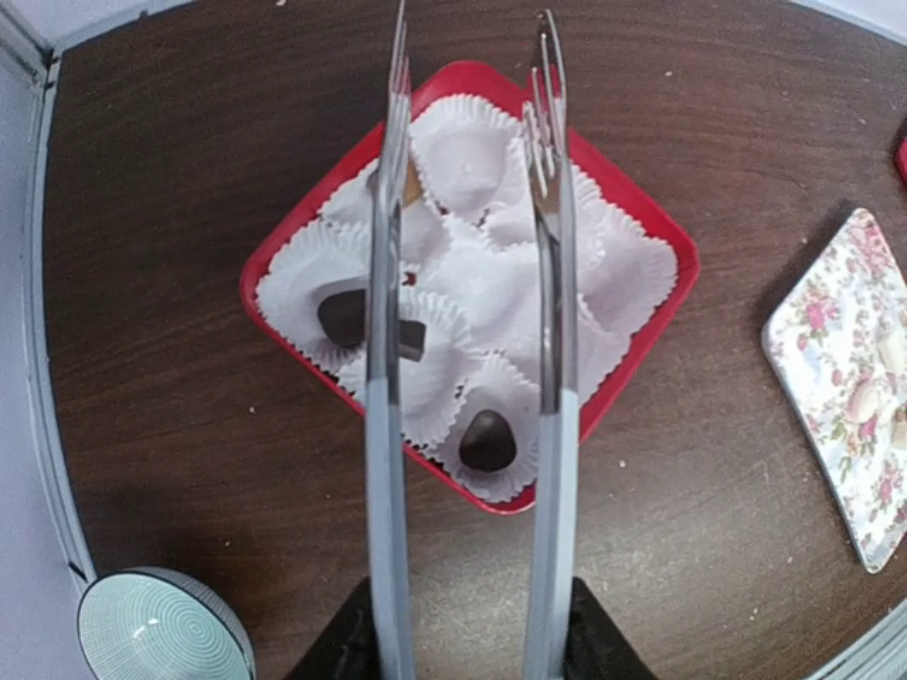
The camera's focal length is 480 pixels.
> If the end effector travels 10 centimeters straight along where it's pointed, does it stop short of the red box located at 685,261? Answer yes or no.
yes
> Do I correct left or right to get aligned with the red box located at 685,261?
right
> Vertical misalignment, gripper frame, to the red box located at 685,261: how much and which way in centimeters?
3.1 centimeters up
